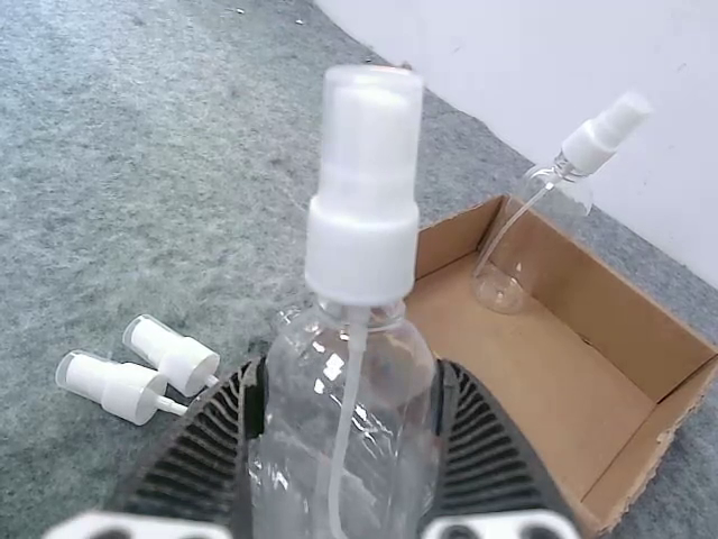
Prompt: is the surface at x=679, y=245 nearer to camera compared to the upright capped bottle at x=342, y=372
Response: no

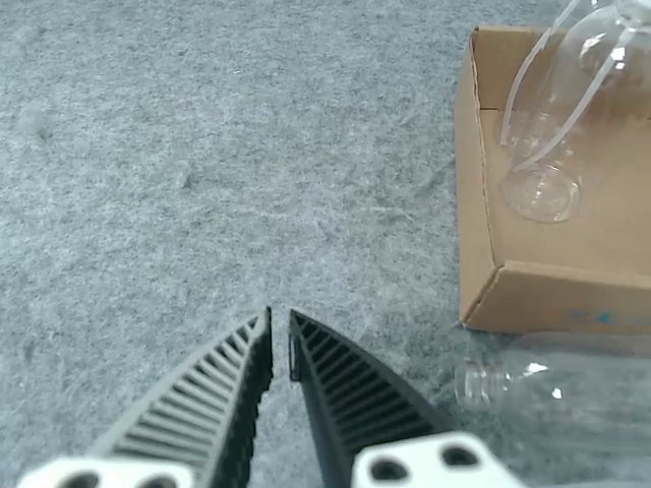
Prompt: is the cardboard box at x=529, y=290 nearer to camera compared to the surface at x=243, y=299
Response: yes

